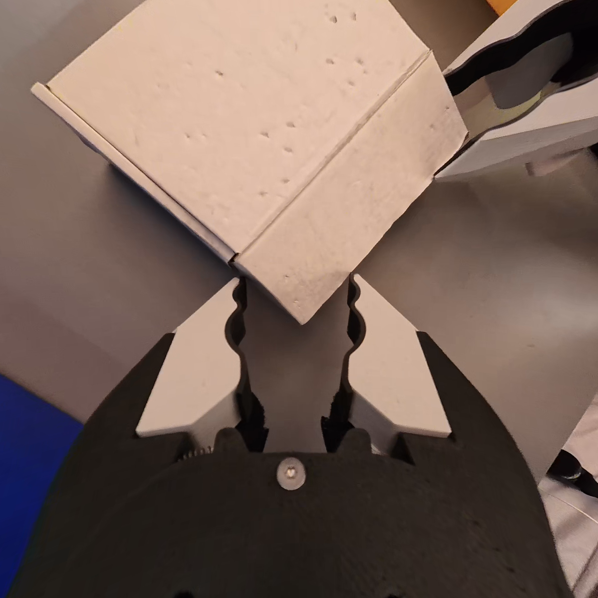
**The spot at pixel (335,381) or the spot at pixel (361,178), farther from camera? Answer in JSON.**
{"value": "spot at pixel (335,381)"}

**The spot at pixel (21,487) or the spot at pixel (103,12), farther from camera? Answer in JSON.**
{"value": "spot at pixel (103,12)"}

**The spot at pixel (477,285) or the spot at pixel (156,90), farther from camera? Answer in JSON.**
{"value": "spot at pixel (477,285)"}

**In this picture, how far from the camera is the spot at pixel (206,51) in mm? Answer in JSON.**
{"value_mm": 112}

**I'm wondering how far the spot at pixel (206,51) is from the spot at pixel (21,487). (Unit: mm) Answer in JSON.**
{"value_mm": 234}

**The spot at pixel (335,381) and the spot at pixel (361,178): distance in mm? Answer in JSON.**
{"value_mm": 133}

